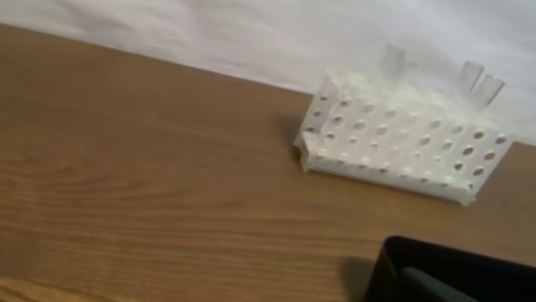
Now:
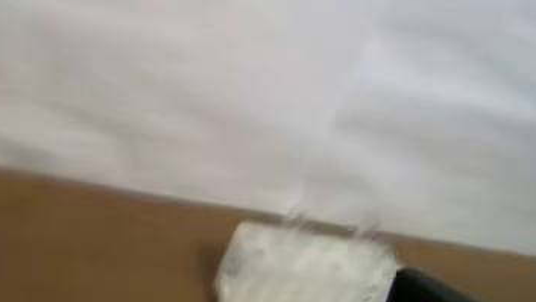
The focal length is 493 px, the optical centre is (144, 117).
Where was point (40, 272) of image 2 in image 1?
[113, 115]
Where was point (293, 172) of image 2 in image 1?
[374, 52]
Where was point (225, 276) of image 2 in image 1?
[312, 122]
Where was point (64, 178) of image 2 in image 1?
[131, 53]
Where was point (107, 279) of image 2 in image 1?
[183, 129]
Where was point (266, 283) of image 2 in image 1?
[359, 124]
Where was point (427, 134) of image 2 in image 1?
[525, 7]
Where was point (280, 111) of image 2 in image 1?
out of view
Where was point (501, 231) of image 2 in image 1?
out of view
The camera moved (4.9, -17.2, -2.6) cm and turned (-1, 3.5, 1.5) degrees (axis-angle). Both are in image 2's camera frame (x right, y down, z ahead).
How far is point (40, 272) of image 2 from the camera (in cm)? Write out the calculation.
Match in image 1: (113, 115)
Lens distortion: small
Without the rotation = (113, 115) rotated by (1, -3.5, -1.5) degrees = (82, 108)
Parallax in y = 108 - 272 = -164 px
Pixels from centre = 108 - 117 = -9 px
Depth = (focal length * move down - pixels from centre * move ahead) / parallax = (493 * (-17.2) - (-9) * (-2.6)) / (-164) = (-8479.6 - 23.4) / (-164) = -8503 / (-164) = 51.8 cm
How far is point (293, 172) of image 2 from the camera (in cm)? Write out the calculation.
Match in image 1: (374, 52)
Lens distortion: small
Without the rotation = (374, 52) rotated by (1, -3.5, -1.5) degrees = (337, 40)
Parallax in y = 40 - 172 = -132 px
Pixels from centre = 40 - 117 = -77 px
Depth = (focal length * move down - pixels from centre * move ahead) / parallax = (493 * (-17.2) - (-77) * (-2.6)) / (-132) = (-8479.6 - 200.2) / (-132) = -8679.8 / (-132) = 65.8 cm
